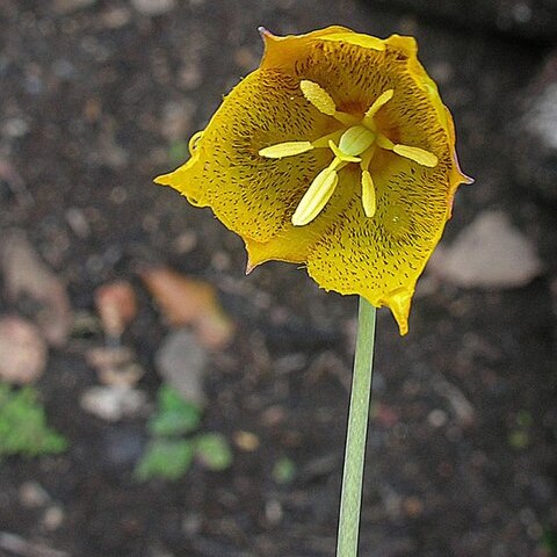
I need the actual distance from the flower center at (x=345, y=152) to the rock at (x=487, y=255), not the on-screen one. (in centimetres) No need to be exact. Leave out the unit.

15

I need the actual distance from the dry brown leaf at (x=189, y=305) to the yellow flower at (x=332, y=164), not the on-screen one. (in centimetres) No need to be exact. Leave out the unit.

14

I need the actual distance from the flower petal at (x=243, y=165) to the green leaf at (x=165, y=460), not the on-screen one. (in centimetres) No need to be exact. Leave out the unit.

13

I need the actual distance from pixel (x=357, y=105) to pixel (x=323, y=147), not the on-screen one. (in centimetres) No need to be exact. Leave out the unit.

1

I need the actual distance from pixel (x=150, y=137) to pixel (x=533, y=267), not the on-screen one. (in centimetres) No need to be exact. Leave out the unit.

10

